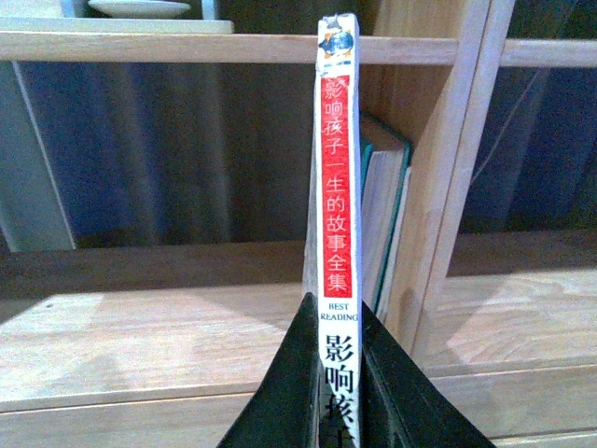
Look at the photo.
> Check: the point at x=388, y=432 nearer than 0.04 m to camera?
no
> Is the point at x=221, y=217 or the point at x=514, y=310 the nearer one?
It looks like the point at x=514, y=310 is nearer.
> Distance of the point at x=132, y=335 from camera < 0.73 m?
yes
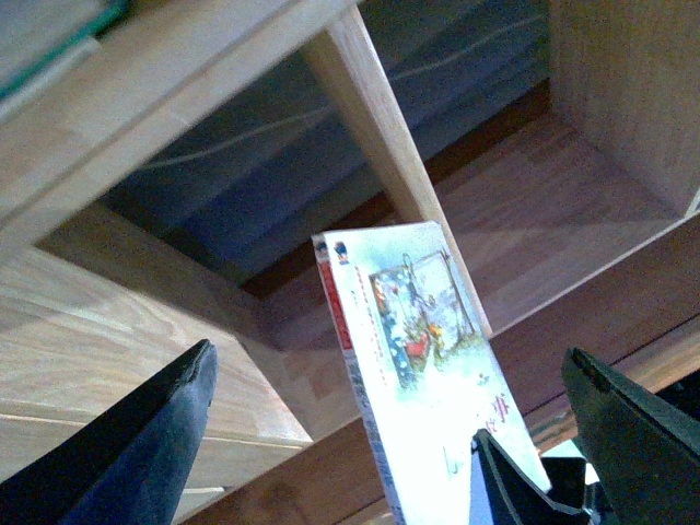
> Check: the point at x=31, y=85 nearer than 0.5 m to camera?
yes
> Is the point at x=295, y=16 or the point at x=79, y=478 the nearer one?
It looks like the point at x=79, y=478 is nearer.
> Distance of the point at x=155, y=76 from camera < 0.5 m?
yes
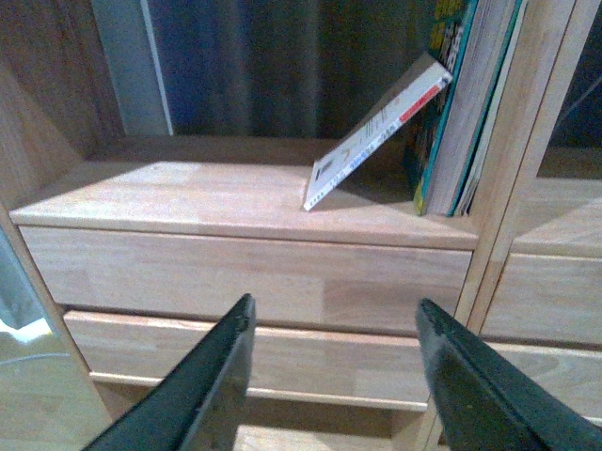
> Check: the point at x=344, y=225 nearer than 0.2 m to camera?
no
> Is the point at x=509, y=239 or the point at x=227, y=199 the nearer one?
It looks like the point at x=509, y=239 is nearer.
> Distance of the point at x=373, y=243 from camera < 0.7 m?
yes
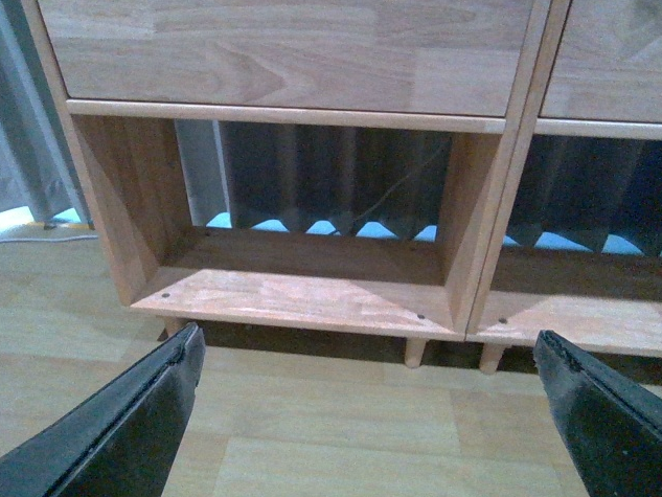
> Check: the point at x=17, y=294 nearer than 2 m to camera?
yes
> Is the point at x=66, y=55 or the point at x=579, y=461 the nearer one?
It looks like the point at x=579, y=461 is nearer.
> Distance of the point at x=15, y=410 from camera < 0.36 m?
no
